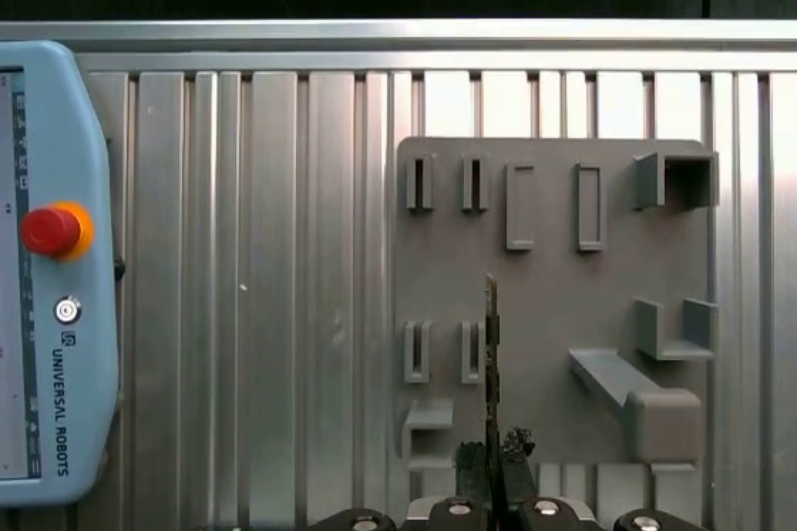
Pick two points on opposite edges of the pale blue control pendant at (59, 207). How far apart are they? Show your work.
Physical span ≈ 28.8 cm
Opposite edges: (59, 44), (59, 503)
Span in the image = 503 − 44 = 459 px
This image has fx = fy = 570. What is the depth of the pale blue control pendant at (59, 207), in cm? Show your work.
Distance from the camera = focal length × physical span / span in the image = 570 × 28.8 / 459 = 35.8 cm
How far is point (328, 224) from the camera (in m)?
0.384
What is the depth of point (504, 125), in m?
0.384
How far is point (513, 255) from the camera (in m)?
0.376
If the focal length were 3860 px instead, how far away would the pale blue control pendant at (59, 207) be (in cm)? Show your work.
Distance from the camera = focal length × physical span / span in the image = 3860 × 28.8 / 459 = 242.2 cm
